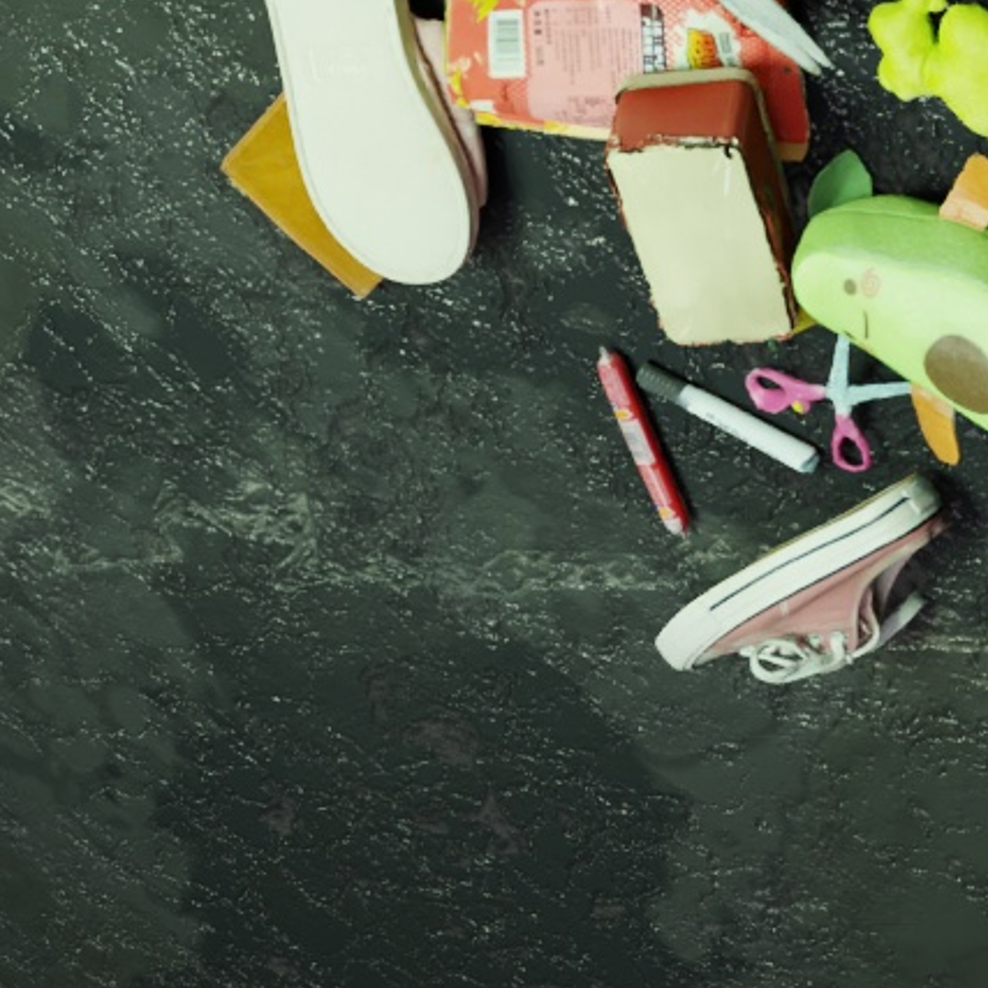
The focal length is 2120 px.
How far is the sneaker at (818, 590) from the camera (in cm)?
137.5
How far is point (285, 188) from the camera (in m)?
1.371
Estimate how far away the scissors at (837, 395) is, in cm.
131.8
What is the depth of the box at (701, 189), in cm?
122.5
